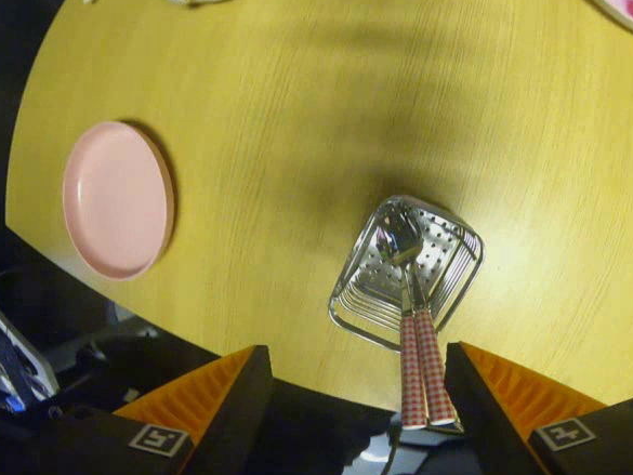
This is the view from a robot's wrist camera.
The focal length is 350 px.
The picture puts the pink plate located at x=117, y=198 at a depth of 396 mm.
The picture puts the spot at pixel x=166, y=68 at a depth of 351 mm.
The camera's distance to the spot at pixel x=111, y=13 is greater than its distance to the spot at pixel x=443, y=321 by 91 mm.
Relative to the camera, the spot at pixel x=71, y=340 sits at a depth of 956 mm.
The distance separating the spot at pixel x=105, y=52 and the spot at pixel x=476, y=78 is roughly 498 mm.
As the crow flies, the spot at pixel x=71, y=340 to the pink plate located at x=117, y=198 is 941 mm.
